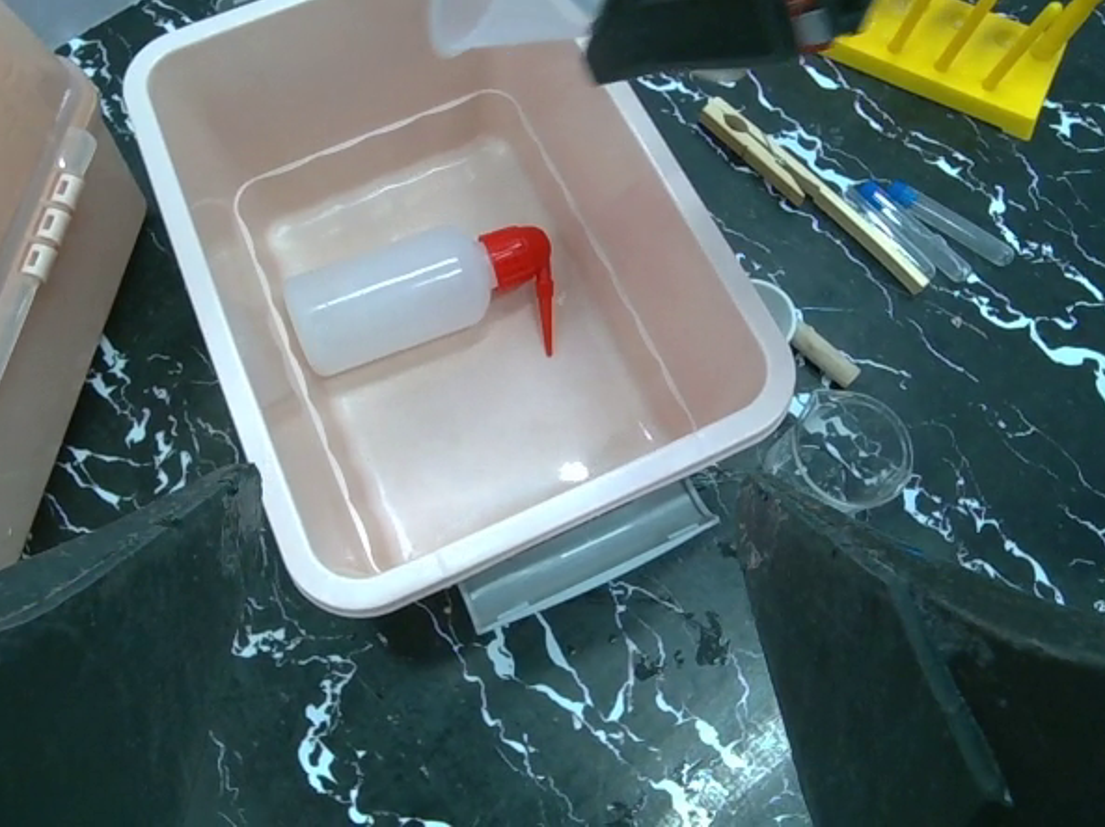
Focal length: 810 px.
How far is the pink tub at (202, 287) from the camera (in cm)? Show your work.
True size ~ 21.2 cm
Edge pixels: (207, 349), (680, 171)
Apparent size = sqrt((680 - 207)**2 + (349 - 171)**2) = 505 px
Depth = focal length * true size / apparent size = 810 * 21.2 / 505 = 34.0 cm
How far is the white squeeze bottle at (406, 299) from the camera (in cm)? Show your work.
True size ~ 14.9 cm
Edge pixels: (289, 311), (554, 286)
Apparent size = sqrt((554 - 289)**2 + (311 - 286)**2) = 266 px
Depth = focal length * true size / apparent size = 810 * 14.9 / 266 = 45.4 cm
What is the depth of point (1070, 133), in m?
0.521
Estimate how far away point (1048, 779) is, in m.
0.064
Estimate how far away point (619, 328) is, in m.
0.462
